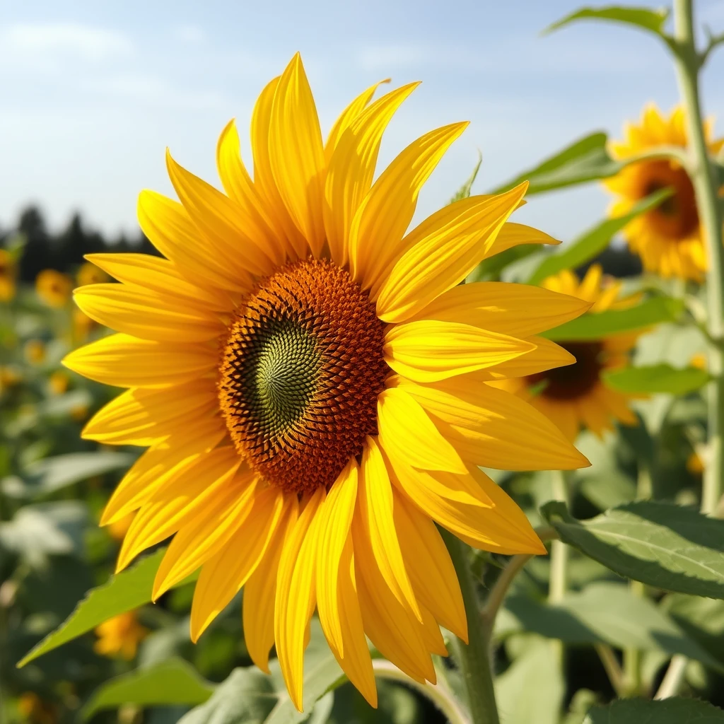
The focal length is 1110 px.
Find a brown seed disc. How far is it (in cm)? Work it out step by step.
Position in the image: (302, 373)
Opposite edges: (292, 491), (313, 261)
Size in the image = sqrt((313 - 292)^2 + (491 - 261)^2) = 231 px
True size: about 9.6 cm
Depth = focal length * true size / size in the image = 1110 * 9.6 / 231 = 46.1 cm
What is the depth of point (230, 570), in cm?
43.6
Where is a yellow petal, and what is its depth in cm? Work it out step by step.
Position in the image: (342, 584)
Opposite edges: (347, 464), (370, 703)
Size in the image = sqrt((370 - 347)^2 + (703 - 464)^2) = 240 px
True size: about 8.4 cm
Depth = focal length * true size / size in the image = 1110 * 8.4 / 240 = 38.9 cm
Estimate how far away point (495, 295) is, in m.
0.387
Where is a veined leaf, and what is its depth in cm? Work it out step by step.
Position in the image: (106, 603)
Opposite edges: (18, 664), (165, 551)
Size in the image = sqrt((165 - 18)^2 + (664 - 551)^2) = 185 px
True size: about 7.5 cm
Depth = focal length * true size / size in the image = 1110 * 7.5 / 185 = 45.0 cm
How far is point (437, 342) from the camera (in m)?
0.384
